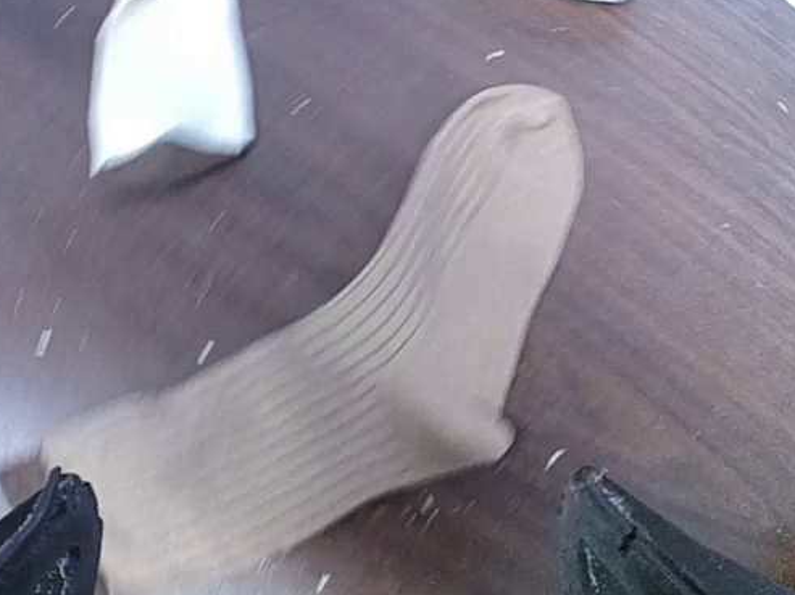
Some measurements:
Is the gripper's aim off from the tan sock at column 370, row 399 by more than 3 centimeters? Yes.
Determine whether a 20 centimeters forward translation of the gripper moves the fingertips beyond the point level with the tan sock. Yes.
